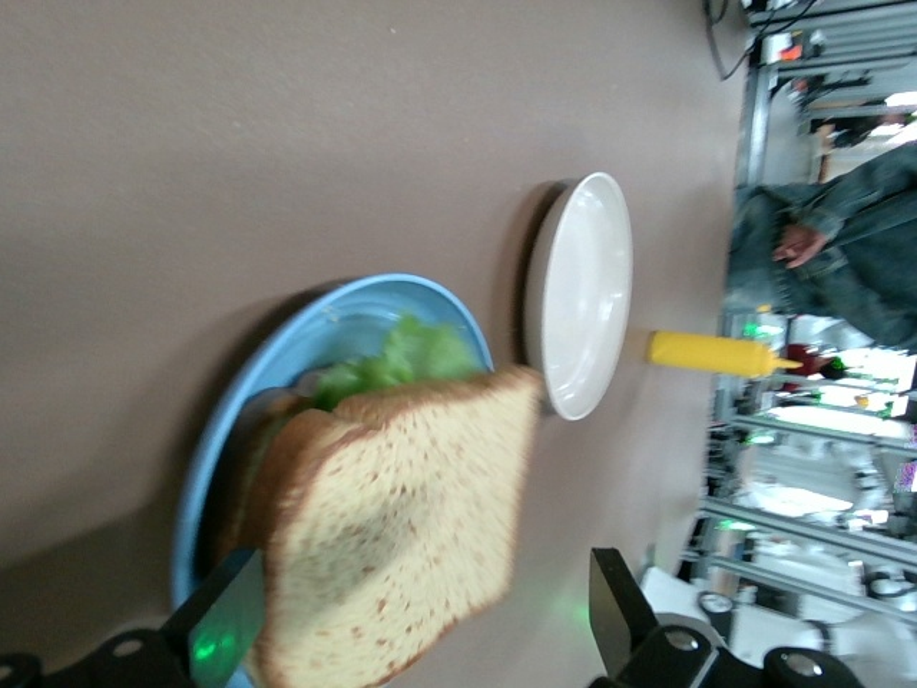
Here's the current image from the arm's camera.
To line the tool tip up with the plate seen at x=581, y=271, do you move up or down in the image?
up

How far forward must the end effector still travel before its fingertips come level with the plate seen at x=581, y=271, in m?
0.328 m

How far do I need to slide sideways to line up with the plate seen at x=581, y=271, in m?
0.112 m right

